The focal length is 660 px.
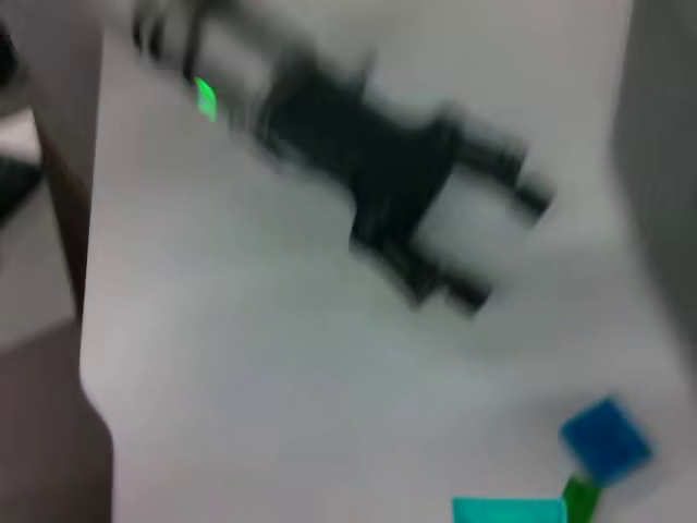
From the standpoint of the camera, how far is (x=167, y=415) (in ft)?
1.241

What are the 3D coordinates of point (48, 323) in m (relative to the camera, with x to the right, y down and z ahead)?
(-0.313, 0.060, 0.678)

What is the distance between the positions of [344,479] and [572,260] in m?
0.178

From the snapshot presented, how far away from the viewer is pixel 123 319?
42.0 cm

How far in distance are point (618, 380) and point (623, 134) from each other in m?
0.134

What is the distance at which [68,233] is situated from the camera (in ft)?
2.546

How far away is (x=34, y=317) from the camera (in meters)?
0.682

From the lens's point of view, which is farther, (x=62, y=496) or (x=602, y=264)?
(x=62, y=496)

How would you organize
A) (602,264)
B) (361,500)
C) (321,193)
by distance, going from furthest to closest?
(321,193)
(602,264)
(361,500)

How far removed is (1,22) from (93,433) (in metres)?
0.475

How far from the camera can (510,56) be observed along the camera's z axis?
1.587ft

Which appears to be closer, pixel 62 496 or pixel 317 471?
pixel 317 471

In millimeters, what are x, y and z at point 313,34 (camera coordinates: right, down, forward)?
(-35, -186, 539)

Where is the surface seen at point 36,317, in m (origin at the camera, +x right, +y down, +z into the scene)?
(-0.327, 0.055, 0.682)

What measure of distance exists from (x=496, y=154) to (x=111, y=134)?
31.7 cm

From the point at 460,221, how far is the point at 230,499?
209 mm

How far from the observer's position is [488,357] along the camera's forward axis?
362mm

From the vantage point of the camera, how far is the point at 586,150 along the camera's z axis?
0.425 metres

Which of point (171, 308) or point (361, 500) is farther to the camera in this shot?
point (171, 308)

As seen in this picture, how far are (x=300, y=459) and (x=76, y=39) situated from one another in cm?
53.3

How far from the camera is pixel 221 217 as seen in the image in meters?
0.451

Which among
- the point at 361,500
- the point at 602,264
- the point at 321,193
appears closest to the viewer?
the point at 361,500

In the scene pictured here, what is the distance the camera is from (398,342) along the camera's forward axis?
377mm
